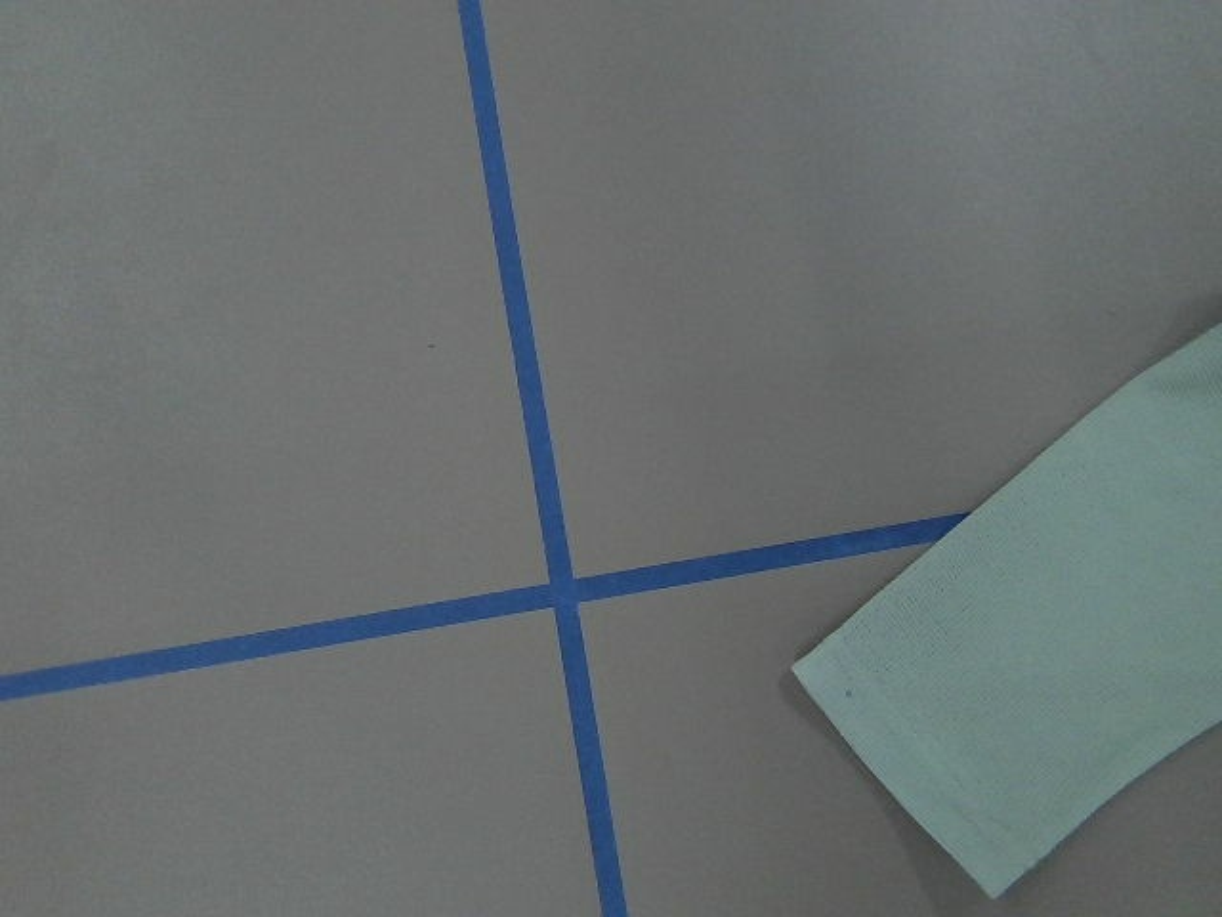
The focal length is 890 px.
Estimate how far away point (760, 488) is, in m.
0.38
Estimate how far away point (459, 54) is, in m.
0.40
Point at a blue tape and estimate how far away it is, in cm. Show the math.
Location: (927, 530)
Edges: (577, 591), (953, 526)
Size in pixels = √((953 - 577)² + (591 - 526)²) = 382 px
True size ≈ 16.2 cm
Depth = focal length · true size / size in pixels = 890 · 16.2 / 382 = 37.7 cm
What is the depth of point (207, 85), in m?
0.40
